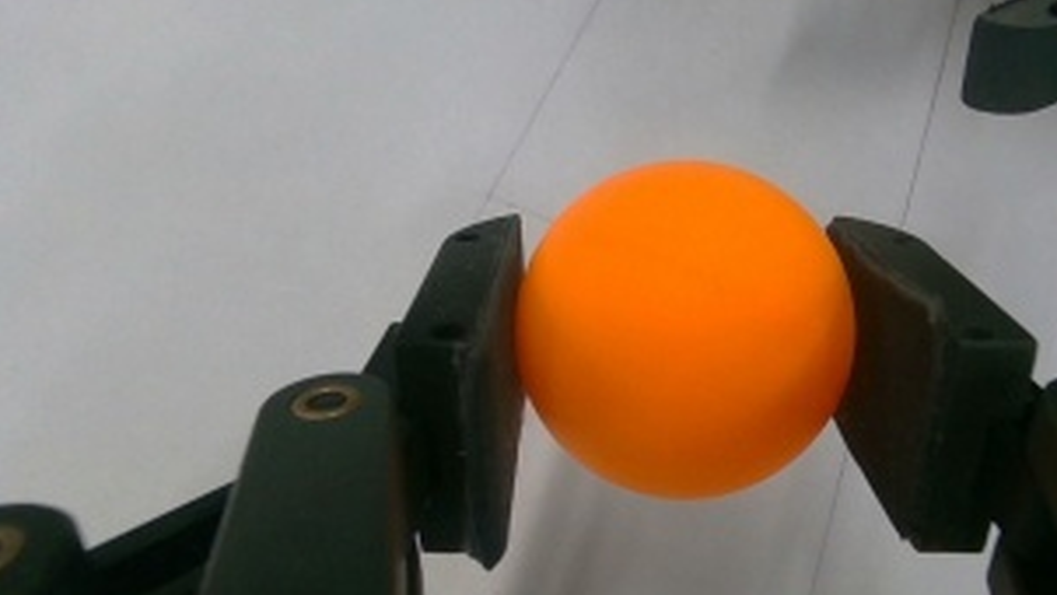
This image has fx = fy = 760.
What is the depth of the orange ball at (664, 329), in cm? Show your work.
Actual span ≈ 3.4 cm
Endpoints: (519, 329), (852, 329)
Apparent span = 852 - 519 = 333 px
Distance from the camera = focal length · actual span / apparent span = 760 · 3.4 / 333 = 7.8 cm
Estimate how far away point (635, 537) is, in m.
0.144
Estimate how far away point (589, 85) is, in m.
0.189
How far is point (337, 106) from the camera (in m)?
0.175
